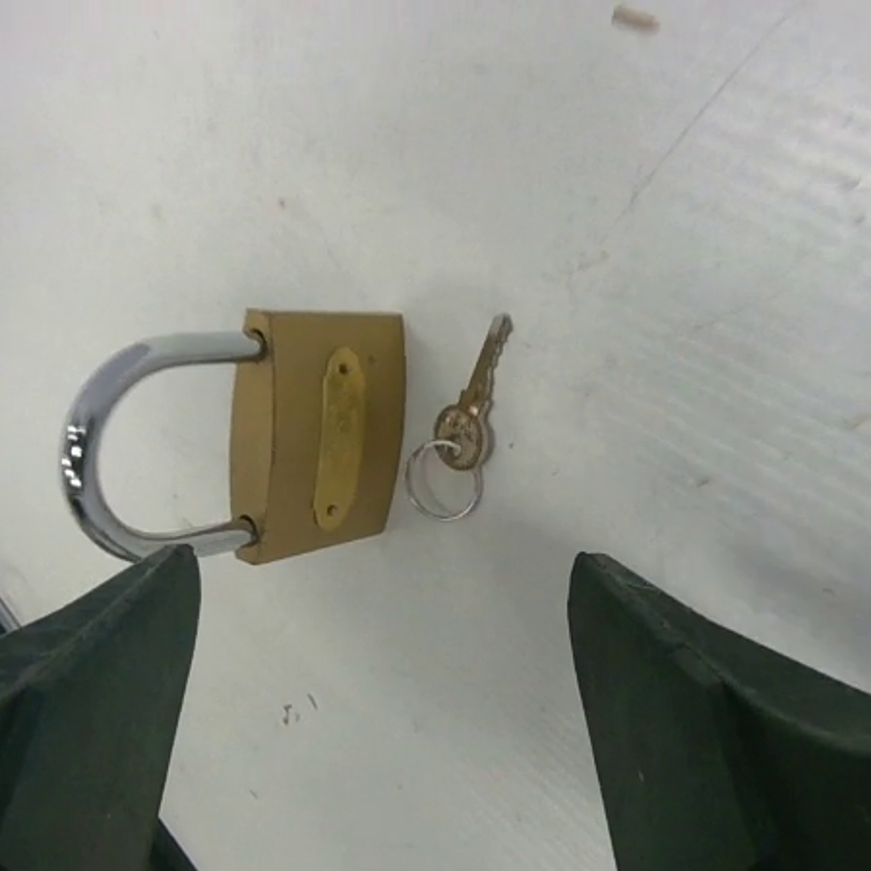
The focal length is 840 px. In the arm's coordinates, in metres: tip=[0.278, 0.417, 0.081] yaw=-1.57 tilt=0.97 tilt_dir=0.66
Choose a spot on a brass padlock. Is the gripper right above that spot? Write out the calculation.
Brass padlock: pixel (320, 436)
Going straight down, the gripper lands at: (600, 499)
Offset right in the image ≈ -0.066 m
Offset up in the image ≈ 0.013 m
Image right, in the arm's axes = (cos(yaw), sin(yaw)) = (cos(-1.57), sin(-1.57)) = (0.001, -1.000)
Image up, in the arm's axes = (-sin(yaw), cos(yaw)) = (1.000, 0.001)
Move = offset right × image right + offset up × image up = -0.066 × (0.001, -1.000) + 0.013 × (1.000, 0.001) = (0.013, 0.066) m
New position = tip + move = (0.278, 0.417) + (0.013, 0.066) = (0.291, 0.483) m
Distance to move = √(0.013² + 0.066²) = 0.067 m
Lined up (within 0.02 m)? 0.067 ≥ 0.02, so no
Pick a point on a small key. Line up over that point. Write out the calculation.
Small key: pixel (471, 407)
Going straight down, the gripper lands at: (600, 499)
Offset right in the image ≈ -0.039 m
Offset up in the image ≈ 0.020 m
Image right, in the arm's axes = (cos(yaw), sin(yaw)) = (cos(-1.57), sin(-1.57)) = (0.001, -1.000)
Image up, in the arm's axes = (-sin(yaw), cos(yaw)) = (1.000, 0.001)
Move = offset right × image right + offset up × image up = -0.039 × (0.001, -1.000) + 0.020 × (1.000, 0.001) = (0.020, 0.039) m
New position = tip + move = (0.278, 0.417) + (0.020, 0.039) = (0.298, 0.456) m
Distance to move = √(0.020² + 0.039²) = 0.044 m
Lined up before moving (within 0.02 m)? 0.044 ≥ 0.02, so no
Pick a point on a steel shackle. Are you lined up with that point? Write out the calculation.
Steel shackle: pixel (76, 453)
Going straight down, the gripper lands at: (600, 499)
Offset right in the image ≈ -0.072 m
Offset up in the image ≈ 0.015 m
Image right, in the arm's axes = (cos(yaw), sin(yaw)) = (cos(-1.57), sin(-1.57)) = (0.001, -1.000)
Image up, in the arm's axes = (-sin(yaw), cos(yaw)) = (1.000, 0.001)
Move = offset right × image right + offset up × image up = -0.072 × (0.001, -1.000) + 0.015 × (1.000, 0.001) = (0.015, 0.072) m
New position = tip + move = (0.278, 0.417) + (0.015, 0.072) = (0.293, 0.489) m
Distance to move = √(0.015² + 0.072²) = 0.074 m
Lined up (within 0.02 m)? 0.074 ≥ 0.02, so no
